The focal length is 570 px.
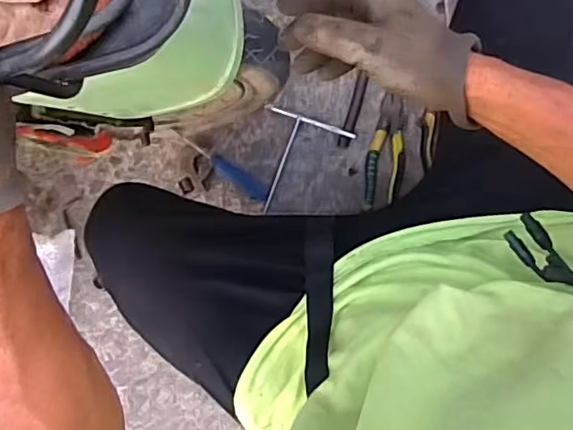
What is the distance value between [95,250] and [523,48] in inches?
20.73

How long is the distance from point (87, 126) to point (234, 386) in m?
0.346

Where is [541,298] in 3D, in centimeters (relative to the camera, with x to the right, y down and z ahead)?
(18.5, 6.1, 41.3)

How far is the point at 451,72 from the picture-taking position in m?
0.392

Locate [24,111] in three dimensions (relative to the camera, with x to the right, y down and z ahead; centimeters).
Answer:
(-27.9, -11.1, 60.6)

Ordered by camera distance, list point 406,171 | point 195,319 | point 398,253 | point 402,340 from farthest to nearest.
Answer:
point 406,171, point 195,319, point 398,253, point 402,340

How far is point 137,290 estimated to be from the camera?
2.136ft

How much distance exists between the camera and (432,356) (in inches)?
15.09

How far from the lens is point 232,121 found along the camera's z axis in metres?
0.864

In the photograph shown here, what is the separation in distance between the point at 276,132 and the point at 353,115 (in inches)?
4.76

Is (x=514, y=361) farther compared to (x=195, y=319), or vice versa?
(x=195, y=319)

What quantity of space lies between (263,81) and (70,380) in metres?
0.453

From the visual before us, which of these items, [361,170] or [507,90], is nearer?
[507,90]

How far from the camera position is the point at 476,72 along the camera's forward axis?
0.393 metres

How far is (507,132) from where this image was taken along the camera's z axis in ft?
1.353

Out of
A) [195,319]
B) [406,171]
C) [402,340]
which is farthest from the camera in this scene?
[406,171]

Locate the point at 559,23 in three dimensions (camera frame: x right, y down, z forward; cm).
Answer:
(28.5, -20.0, 59.4)

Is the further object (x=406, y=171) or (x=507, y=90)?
(x=406, y=171)

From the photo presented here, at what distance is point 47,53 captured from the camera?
23.4 cm

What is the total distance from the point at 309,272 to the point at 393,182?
32.0 cm

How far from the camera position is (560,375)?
0.293 meters

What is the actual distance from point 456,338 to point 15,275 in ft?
0.936

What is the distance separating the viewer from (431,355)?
38.4cm
